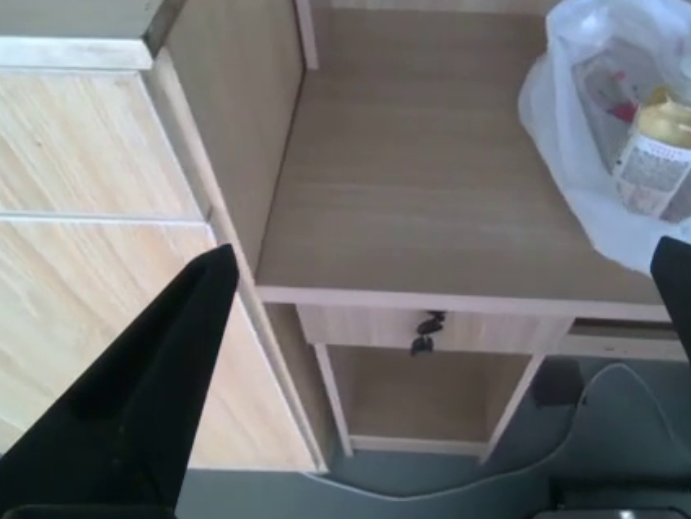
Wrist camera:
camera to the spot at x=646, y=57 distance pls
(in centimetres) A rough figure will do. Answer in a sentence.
Seen from the camera, the spot at x=646, y=57 lies at a depth of 61 centimetres.

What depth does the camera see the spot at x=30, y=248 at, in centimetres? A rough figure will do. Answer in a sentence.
Looking through the camera, the spot at x=30, y=248 is about 47 centimetres away.

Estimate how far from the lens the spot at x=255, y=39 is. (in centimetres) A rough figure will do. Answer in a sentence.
The z-distance from the camera to the spot at x=255, y=39 is 49 centimetres.

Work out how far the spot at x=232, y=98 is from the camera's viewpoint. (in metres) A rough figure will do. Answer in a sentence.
In camera coordinates, the spot at x=232, y=98 has a depth of 0.44 metres.

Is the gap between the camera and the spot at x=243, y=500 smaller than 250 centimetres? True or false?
true

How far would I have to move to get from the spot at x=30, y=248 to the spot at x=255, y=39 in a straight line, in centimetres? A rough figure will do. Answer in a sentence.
Going straight from the spot at x=30, y=248 to the spot at x=255, y=39 covers 26 centimetres.

